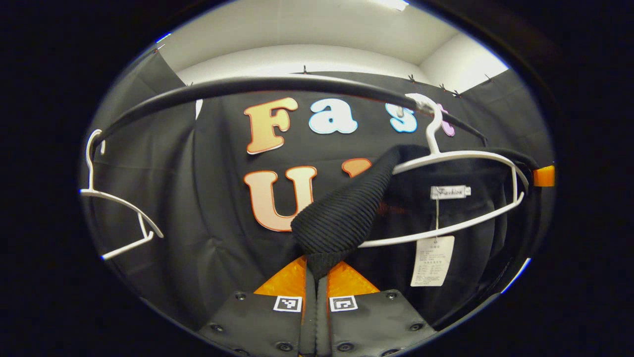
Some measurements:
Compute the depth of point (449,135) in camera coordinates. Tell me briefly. 23.8 inches.
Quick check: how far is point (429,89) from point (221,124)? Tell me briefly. Just about 51.5 inches.
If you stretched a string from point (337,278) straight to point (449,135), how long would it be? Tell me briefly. Around 37.2 inches.
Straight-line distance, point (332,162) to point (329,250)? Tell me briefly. 22.5 inches
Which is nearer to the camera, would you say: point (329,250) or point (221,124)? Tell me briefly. Point (329,250), it seems.
